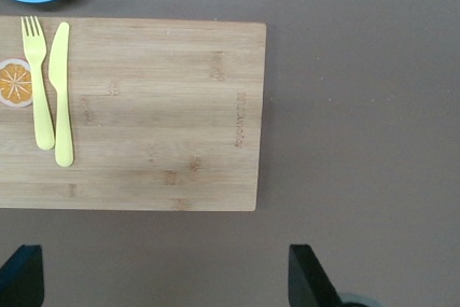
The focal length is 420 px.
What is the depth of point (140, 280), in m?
0.556
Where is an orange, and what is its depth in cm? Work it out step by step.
Position in the image: (11, 81)
Edges: (11, 58), (11, 106)
Span in pixels = 106 - 58 = 48 px
Physical span ≈ 5.6 cm
Depth = focal length * physical span / span in pixels = 420 * 5.6 / 48 = 49.0 cm
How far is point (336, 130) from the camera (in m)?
0.529
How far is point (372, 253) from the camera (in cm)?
56.2
